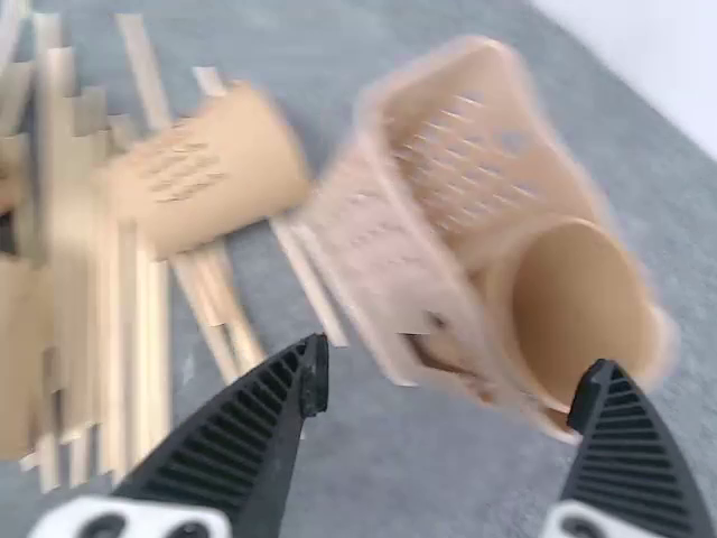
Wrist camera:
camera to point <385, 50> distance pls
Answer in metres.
Point <385, 50> sits about 0.371 metres away.

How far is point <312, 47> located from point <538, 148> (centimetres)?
About 19.6 centimetres.

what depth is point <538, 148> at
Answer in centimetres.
I'd estimate 22.7 centimetres.

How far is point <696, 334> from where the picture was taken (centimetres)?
About 42.9 centimetres.

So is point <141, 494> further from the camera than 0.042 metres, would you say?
yes

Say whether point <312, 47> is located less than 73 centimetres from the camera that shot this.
yes

